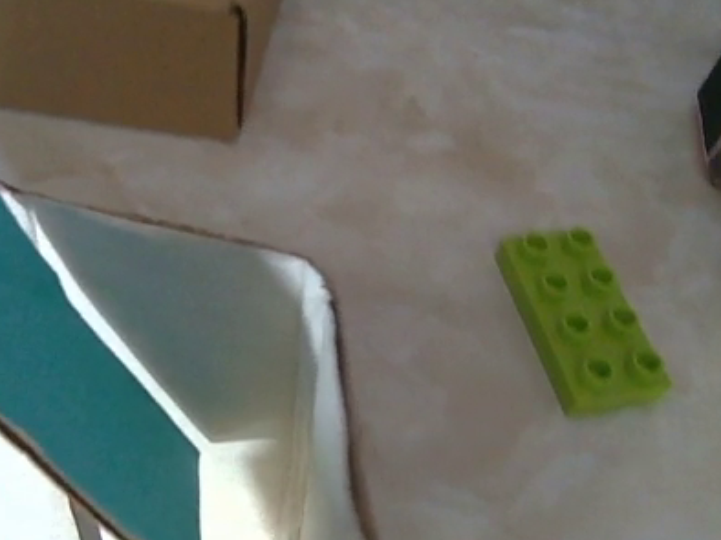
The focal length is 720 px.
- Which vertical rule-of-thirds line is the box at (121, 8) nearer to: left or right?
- Left
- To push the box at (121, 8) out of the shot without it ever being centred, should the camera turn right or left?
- Right
